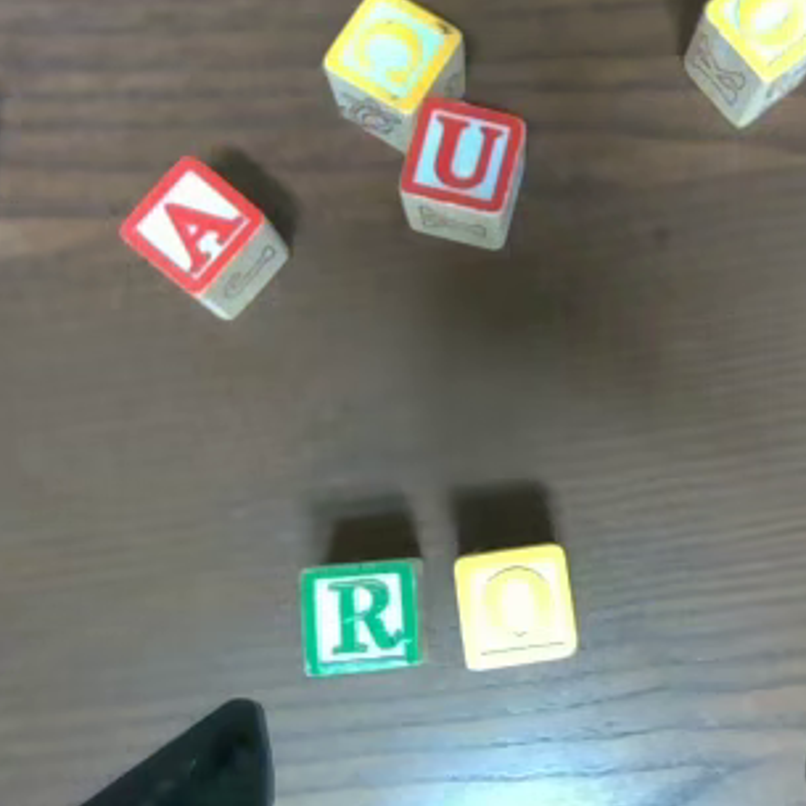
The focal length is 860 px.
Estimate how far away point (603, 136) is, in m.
0.27
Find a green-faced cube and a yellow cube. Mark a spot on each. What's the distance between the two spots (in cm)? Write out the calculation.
Green-faced cube: at (355, 595), depth ~ 22.6 cm
Yellow cube: at (513, 582), depth ~ 22.8 cm
Difference in the image plane ~ 4.2 cm
Depth difference = 22.8 - 22.6 = 0.2 cm
Straight-line distance = sqrt(difference in the image plane**2 + depth difference**2) = sqrt(4.2**2 + 0.2**2) = 4.2 cm
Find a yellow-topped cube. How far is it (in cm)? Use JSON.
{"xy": [767, 25], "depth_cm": 24.7}
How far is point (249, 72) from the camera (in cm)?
27.1
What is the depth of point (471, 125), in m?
0.24
